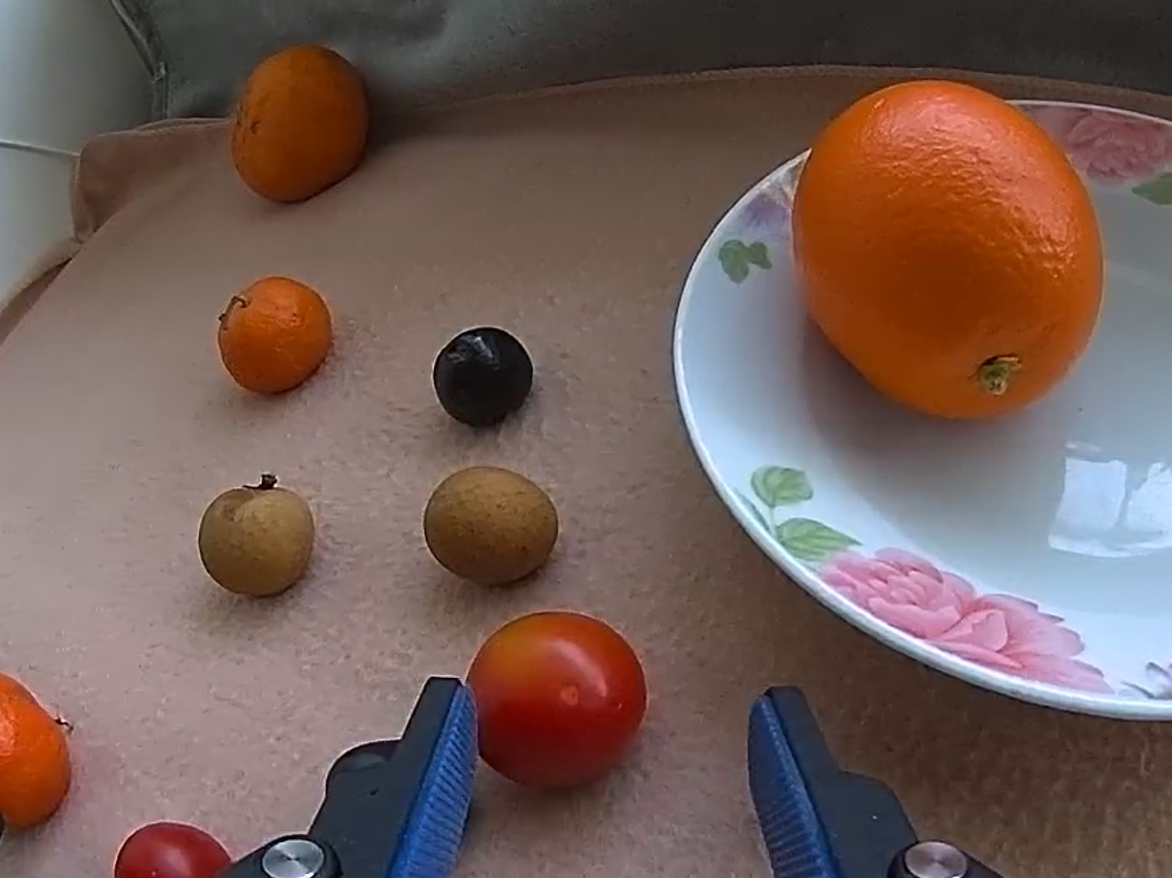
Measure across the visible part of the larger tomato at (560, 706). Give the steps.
Real size ≈ 3.0 cm
Edge pixels: (541, 611), (577, 786)
Size in pixels = sqrt((577 - 541)^2 + (786 - 611)^2) = 179 px
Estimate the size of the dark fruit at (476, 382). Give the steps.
Real size ≈ 2.5 cm
Edge pixels: (446, 413), (519, 340)
Size in pixels = sqrt((519 - 446)^2 + (413 - 340)^2) = 103 px
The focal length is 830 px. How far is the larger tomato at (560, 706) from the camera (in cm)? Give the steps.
Distance = focal length * real size / size in pixels = 830 * 3.0 / 179 = 13.9 cm
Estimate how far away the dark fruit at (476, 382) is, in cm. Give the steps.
Distance = focal length * real size / size in pixels = 830 * 2.5 / 103 = 20.1 cm
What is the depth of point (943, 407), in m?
0.144
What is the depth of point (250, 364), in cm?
23.3
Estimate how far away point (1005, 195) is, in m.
0.123
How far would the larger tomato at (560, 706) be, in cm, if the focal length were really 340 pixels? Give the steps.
Distance = focal length * real size / size in pixels = 340 * 3.0 / 179 = 5.7 cm
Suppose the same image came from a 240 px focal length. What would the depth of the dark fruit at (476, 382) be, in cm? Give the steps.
Distance = focal length * real size / size in pixels = 240 * 2.5 / 103 = 5.8 cm
